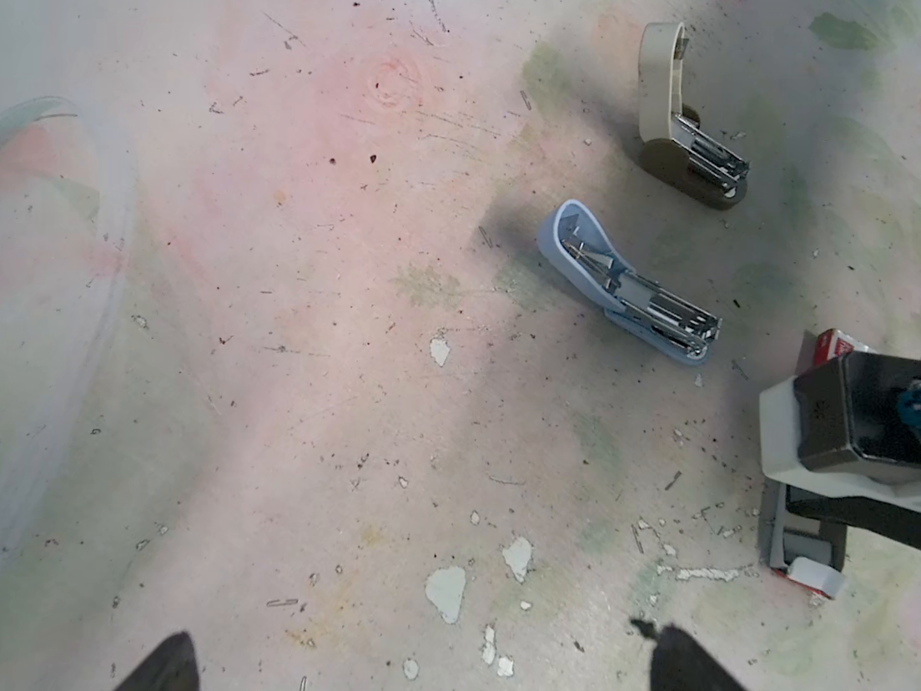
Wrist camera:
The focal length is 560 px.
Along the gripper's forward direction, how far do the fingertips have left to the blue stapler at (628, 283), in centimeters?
19.5

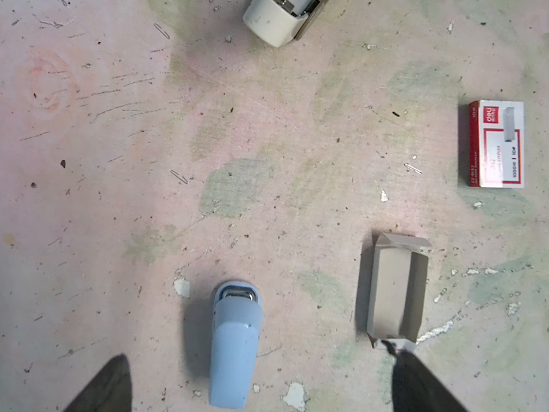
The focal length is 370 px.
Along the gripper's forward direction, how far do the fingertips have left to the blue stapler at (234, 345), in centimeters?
7.1

